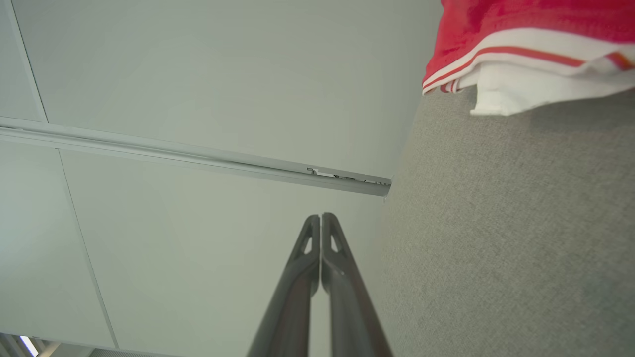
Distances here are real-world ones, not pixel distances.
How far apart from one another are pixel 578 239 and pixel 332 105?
0.603 metres

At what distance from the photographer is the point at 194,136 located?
700 mm

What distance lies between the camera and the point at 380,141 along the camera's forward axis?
2.295ft

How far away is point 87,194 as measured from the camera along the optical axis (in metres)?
0.795

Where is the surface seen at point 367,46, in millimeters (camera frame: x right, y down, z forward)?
(129, -365, 591)

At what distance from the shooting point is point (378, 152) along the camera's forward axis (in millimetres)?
714

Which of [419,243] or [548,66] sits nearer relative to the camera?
[548,66]

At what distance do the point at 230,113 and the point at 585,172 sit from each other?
697 mm

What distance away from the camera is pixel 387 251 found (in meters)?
0.365

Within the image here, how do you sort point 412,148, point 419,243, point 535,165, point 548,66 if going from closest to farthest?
point 548,66 < point 535,165 < point 419,243 < point 412,148

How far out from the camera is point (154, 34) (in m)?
0.586

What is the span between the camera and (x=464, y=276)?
0.199 meters

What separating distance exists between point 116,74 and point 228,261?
66.0 cm

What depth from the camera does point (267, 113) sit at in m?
0.669

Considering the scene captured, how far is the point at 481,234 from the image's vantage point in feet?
0.619

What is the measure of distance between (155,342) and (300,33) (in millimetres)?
1412

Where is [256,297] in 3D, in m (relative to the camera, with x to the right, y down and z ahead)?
(-0.239, 0.411, 0.993)

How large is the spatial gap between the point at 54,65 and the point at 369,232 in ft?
3.334

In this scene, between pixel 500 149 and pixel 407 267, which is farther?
pixel 407 267

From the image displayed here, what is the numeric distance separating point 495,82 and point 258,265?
903 mm

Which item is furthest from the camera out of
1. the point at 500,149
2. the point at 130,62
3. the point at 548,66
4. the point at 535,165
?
the point at 130,62

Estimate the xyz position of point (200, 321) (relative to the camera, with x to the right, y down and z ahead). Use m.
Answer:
(-0.499, 0.546, 1.059)

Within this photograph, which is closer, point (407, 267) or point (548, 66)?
point (548, 66)
